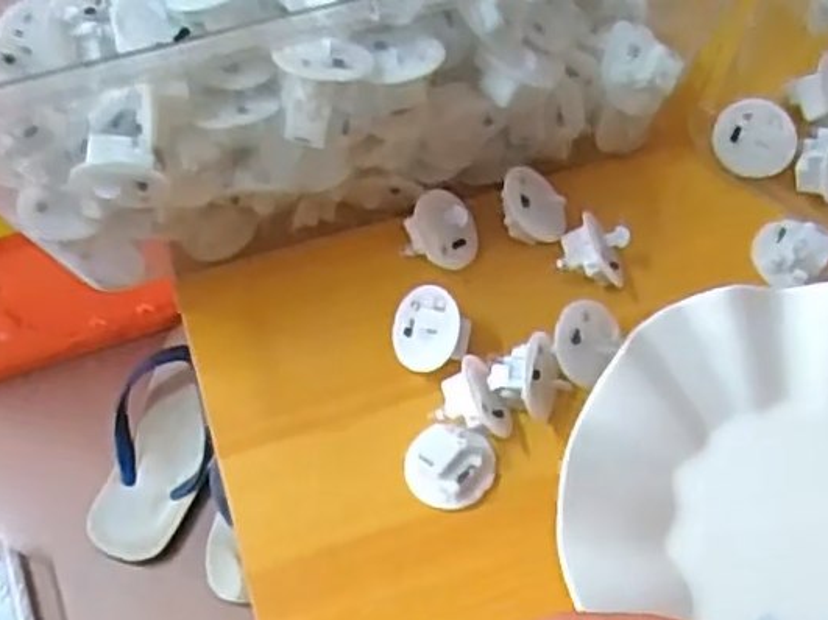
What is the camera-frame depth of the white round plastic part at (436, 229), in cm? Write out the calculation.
Edges: (442, 188), (442, 268)
True size across the line of sight ≈ 3.2 cm
Apparent size = 268 - 188 = 80 px
Focal length ≈ 1000 px
Depth = focal length · true size / apparent size = 1000 · 3.2 / 80 = 40.0 cm
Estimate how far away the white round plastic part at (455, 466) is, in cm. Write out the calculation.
Edges: (403, 466), (496, 466)
True size across the line of sight ≈ 3.4 cm
Apparent size = 496 - 403 = 93 px
Depth = focal length · true size / apparent size = 1000 · 3.4 / 93 = 36.6 cm
